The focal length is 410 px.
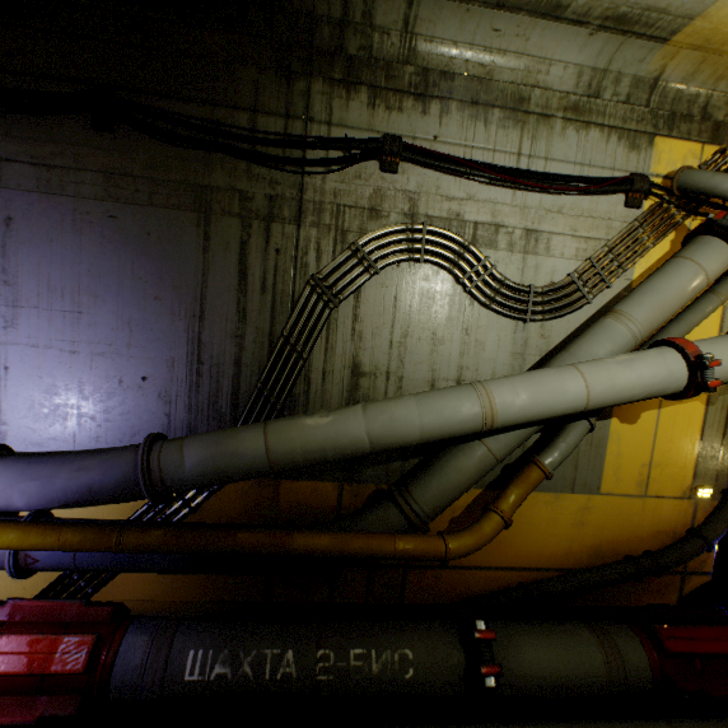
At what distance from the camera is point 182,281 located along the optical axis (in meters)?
4.52

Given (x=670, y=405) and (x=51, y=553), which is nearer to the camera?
(x=51, y=553)

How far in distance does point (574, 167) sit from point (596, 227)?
0.75 m

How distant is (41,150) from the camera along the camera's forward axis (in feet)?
14.0

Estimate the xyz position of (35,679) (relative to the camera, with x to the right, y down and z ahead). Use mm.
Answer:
(-2815, 2701, 3457)

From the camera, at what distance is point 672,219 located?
4.97 meters

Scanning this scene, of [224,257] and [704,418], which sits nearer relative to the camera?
[224,257]

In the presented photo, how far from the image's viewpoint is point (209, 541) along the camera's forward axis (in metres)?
3.70

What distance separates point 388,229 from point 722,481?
5.60 metres

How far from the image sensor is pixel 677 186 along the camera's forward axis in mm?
4742

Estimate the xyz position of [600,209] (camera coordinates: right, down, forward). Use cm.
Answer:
(286, -187, 494)

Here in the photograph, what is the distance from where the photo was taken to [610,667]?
407cm

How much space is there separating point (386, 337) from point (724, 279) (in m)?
4.10

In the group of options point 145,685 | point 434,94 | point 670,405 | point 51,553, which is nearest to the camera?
point 145,685

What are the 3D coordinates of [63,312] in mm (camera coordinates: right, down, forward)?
(-3224, -547, 4426)

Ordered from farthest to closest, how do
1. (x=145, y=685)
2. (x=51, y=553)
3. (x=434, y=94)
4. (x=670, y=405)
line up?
(x=670, y=405)
(x=434, y=94)
(x=51, y=553)
(x=145, y=685)

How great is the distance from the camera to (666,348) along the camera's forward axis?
4052mm

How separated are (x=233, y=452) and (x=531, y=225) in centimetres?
417

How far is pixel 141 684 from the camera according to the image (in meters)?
3.55

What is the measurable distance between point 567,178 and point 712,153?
1978 mm

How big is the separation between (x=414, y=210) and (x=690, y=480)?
5.10 metres

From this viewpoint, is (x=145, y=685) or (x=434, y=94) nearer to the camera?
(x=145, y=685)

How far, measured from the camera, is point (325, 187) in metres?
4.60
